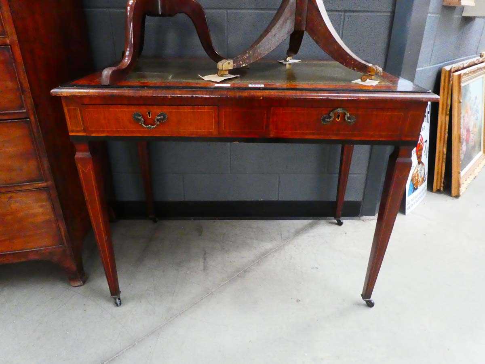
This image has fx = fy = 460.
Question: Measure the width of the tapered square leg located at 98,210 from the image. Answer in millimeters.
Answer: 54 mm

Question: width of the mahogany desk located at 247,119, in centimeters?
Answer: 98.2 cm

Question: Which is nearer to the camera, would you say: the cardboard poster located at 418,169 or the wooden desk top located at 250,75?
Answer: the wooden desk top

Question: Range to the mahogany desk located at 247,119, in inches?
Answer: 49.6 in

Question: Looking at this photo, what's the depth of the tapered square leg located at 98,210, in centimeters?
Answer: 139.6 cm

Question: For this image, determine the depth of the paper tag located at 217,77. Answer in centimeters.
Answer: 133.5 cm

